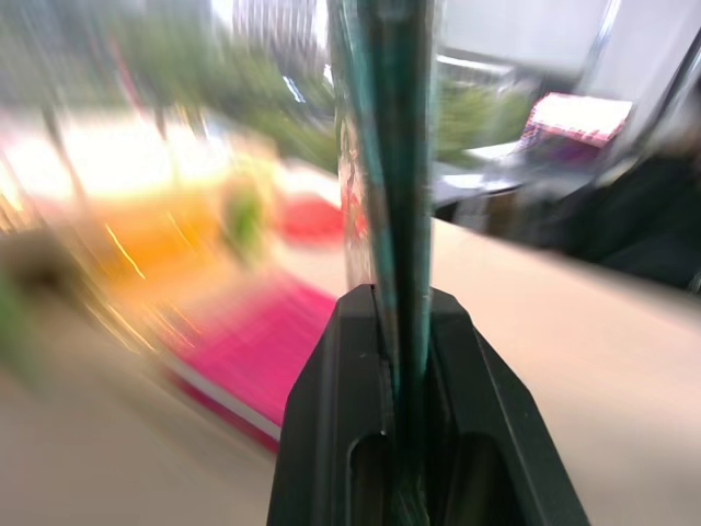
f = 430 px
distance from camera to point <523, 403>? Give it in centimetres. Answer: About 6.2 centimetres.
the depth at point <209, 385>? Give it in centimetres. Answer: About 31.3 centimetres.
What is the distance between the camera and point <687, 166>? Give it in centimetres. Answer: About 84.3 centimetres.
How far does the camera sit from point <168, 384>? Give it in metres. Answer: About 0.312 metres.
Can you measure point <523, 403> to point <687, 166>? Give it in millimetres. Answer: About 1034 millimetres.
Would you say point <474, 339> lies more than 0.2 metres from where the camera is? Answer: No.
